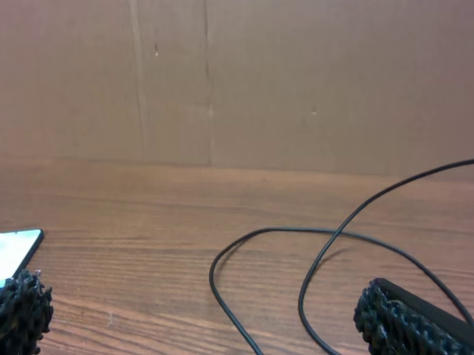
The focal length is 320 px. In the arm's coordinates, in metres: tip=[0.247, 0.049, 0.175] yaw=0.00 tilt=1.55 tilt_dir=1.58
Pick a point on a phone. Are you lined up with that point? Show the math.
Phone: at (2, 255)
Spot straight below the gripper: below the picture
Offset right in the picture ~ -0.277 m
Offset up in the picture ~ 0.248 m
Picture right, in the arm's axes = (cos(yaw), sin(yaw)) = (cos(0.00), sin(0.00)) = (1.000, 0.000)
Picture up, in the arm's axes = (-sin(yaw), cos(yaw)) = (0.000, 1.000)
Move = offset right * picture right + offset up * picture up = -0.277 * (1.000, 0.000) + 0.248 * (0.000, 1.000) = (-0.277, 0.248) m
New position = tip + move = (0.247, 0.049) + (-0.277, 0.248) = (-0.030, 0.297) m
Distance to move = sqrt((-0.277)**2 + 0.248**2) = 0.372 m
Lined up (within 0.02 m)? 0.372 >= 0.02, so no
